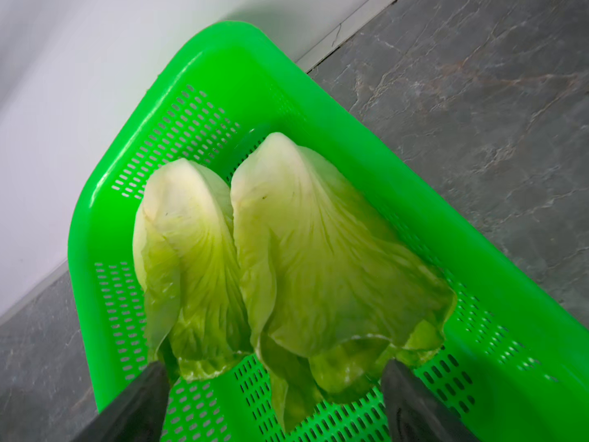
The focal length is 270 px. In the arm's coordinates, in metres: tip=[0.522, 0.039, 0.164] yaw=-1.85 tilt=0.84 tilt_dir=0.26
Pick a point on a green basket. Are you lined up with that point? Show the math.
Green basket: pixel (550, 398)
Where the gripper would land, going straight down: (365, 330)
Offset right in the image: about 0.093 m
Offset up in the image: about -0.017 m
Image right, in the arm's axes = (cos(yaw), sin(yaw)) = (cos(-1.85), sin(-1.85)) = (-0.276, -0.961)
Image up, in the arm's axes = (-sin(yaw), cos(yaw)) = (0.961, -0.276)
Move = offset right * image right + offset up * image up = 0.093 * (-0.276, -0.961) + (-0.017) * (0.961, -0.276) = (-0.042, -0.085) m
New position = tip + move = (0.522, 0.039) + (-0.042, -0.085) = (0.480, -0.046) m
Length of the move = sqrt((-0.042)^2 + (-0.085)^2) = 0.095 m
Lined up (within 0.02 m)? 0.095 >= 0.02, so no
